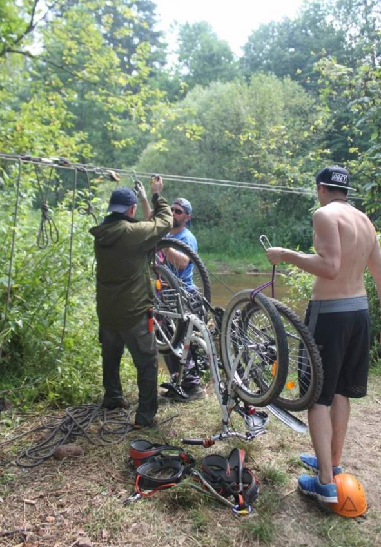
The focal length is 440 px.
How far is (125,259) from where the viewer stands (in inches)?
119

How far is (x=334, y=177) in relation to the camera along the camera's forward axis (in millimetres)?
2431

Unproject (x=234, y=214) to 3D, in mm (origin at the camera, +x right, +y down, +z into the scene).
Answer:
(1846, -2500, 18738)

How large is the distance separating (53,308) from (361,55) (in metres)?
20.8

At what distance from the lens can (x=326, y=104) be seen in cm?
631

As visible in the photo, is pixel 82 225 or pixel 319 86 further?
pixel 319 86

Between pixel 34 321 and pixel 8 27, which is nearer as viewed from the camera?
pixel 34 321

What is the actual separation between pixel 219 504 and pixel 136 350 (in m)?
1.16

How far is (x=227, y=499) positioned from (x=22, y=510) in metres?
1.12

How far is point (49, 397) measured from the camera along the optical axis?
3.66 metres

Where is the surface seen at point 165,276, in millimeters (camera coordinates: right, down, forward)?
(-203, 26, 3592)

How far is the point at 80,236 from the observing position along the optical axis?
4422mm

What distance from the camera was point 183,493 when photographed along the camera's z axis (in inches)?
97.0

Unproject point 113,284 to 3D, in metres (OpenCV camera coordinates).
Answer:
(-0.54, 0.08, 3.12)

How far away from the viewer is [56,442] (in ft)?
10.1

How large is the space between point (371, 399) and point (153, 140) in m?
23.2

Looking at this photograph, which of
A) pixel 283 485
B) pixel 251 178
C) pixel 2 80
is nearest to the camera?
pixel 283 485

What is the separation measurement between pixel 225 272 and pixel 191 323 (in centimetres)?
1187

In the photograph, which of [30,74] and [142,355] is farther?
[30,74]

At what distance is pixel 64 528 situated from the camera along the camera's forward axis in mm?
2273

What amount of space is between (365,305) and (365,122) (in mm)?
3677

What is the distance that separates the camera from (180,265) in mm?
3586

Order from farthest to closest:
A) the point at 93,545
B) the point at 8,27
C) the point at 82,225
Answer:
1. the point at 8,27
2. the point at 82,225
3. the point at 93,545
